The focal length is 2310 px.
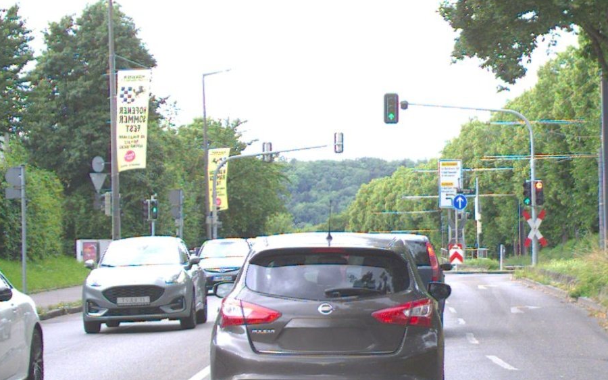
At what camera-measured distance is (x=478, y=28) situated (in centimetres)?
4606

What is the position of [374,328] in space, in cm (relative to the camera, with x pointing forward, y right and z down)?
(1644, 50, 98)

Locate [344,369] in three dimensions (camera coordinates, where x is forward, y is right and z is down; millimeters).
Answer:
(16384, 284, 1261)

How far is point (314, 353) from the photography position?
16487 millimetres

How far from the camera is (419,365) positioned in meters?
16.5

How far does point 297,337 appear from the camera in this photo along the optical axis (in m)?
16.5

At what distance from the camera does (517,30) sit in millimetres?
46737

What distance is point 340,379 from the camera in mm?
16410

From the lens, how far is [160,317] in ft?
124

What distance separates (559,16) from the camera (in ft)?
170

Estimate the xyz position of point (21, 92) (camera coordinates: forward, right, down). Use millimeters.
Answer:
(75189, -9068, -3098)

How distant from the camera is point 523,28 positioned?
46621 millimetres
